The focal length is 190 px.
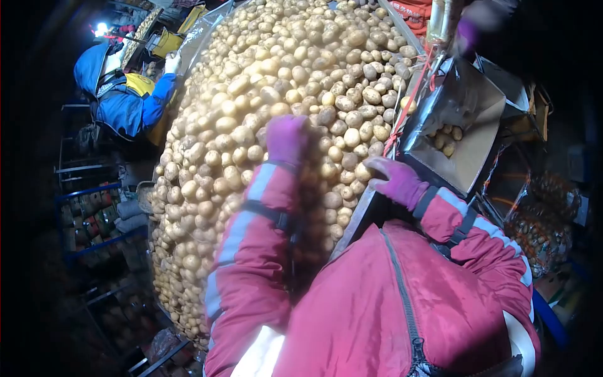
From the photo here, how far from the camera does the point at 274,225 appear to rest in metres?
0.335

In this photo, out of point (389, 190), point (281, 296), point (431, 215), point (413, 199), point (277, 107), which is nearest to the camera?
point (281, 296)

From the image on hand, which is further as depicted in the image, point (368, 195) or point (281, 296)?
point (368, 195)

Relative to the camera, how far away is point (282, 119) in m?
0.398

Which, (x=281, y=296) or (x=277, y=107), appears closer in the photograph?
(x=281, y=296)

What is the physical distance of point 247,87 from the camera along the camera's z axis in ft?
1.504

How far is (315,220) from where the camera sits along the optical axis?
52.2 centimetres

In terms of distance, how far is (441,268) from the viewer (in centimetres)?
19.5

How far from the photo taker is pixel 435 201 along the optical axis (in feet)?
0.969

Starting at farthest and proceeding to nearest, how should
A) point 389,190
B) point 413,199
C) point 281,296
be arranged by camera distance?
point 389,190, point 413,199, point 281,296

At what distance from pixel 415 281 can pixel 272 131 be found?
0.371 m

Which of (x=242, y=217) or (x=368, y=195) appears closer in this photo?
(x=242, y=217)

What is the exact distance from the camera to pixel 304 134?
401 millimetres

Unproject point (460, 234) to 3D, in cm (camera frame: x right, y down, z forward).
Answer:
(26.4, 7.4, 26.3)

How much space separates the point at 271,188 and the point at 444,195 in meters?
0.314

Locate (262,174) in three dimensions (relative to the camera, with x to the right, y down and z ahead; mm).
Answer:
(-92, -34, 350)

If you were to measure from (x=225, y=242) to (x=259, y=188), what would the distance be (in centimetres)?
11.4

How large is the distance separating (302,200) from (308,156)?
0.381ft

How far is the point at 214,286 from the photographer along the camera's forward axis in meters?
0.232

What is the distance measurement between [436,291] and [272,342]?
20.3cm

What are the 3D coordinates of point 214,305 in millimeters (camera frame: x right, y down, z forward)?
(-140, 162, 216)

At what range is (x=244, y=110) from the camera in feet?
1.578

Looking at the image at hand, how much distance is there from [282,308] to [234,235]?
0.456 ft
